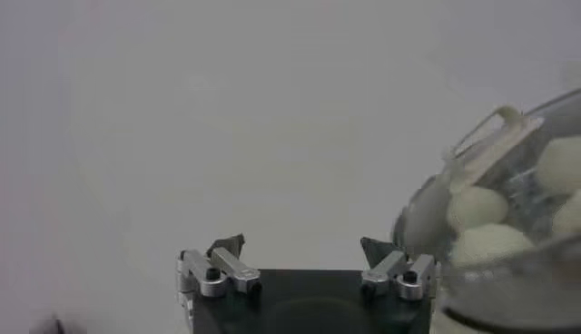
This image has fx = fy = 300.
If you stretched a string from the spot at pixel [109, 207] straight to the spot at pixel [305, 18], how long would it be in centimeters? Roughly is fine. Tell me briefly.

59 centimeters

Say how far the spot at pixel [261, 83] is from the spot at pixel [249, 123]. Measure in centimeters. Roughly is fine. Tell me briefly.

Roughly 9 centimeters.

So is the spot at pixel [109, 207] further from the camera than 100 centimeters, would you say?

Nope.

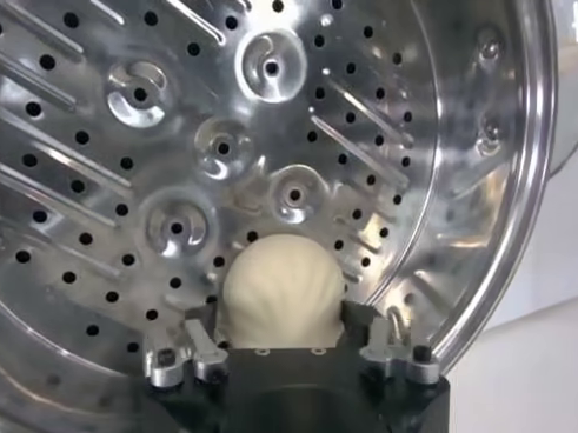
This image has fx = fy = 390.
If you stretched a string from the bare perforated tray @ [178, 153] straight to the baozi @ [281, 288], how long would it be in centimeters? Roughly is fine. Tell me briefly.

10 centimeters

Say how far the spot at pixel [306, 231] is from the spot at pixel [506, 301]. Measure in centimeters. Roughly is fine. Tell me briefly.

Roughly 41 centimeters.

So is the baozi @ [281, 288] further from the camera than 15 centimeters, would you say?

Yep.

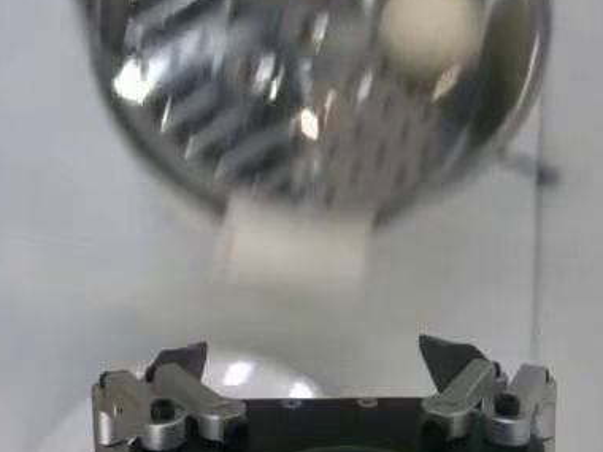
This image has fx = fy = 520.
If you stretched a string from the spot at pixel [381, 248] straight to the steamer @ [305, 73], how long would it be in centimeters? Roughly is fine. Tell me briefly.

21 centimeters

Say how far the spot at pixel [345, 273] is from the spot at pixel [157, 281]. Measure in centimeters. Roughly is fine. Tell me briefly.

Roughly 23 centimeters.

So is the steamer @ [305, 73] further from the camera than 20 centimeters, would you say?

Yep.

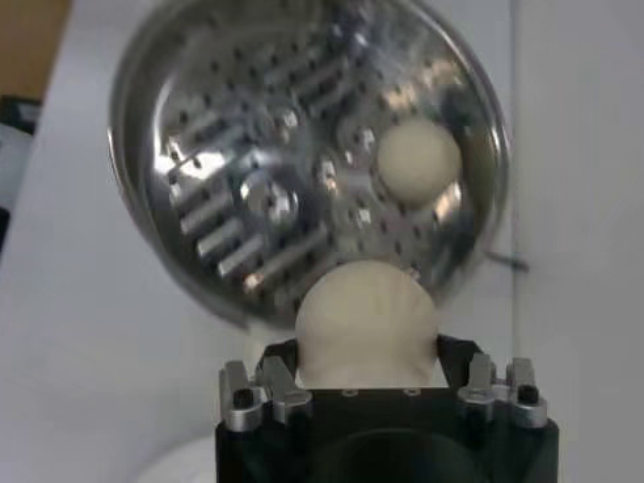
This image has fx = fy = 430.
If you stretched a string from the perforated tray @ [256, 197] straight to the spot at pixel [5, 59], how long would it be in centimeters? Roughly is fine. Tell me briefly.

127 centimeters

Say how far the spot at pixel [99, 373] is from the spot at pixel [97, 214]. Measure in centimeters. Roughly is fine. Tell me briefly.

Roughly 17 centimeters.

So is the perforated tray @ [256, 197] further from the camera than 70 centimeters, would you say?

Nope.

